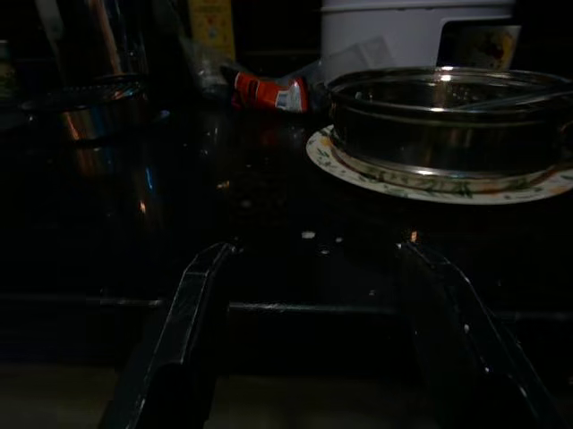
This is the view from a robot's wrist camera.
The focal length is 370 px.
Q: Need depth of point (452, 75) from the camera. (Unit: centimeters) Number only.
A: 31.7
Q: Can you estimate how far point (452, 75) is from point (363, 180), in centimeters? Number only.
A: 15.0
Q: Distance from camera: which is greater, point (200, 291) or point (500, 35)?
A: point (500, 35)
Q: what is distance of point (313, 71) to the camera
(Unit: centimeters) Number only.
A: 41.7
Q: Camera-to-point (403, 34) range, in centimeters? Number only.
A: 41.1
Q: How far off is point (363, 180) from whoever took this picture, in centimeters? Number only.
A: 24.7
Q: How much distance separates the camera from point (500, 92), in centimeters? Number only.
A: 29.0
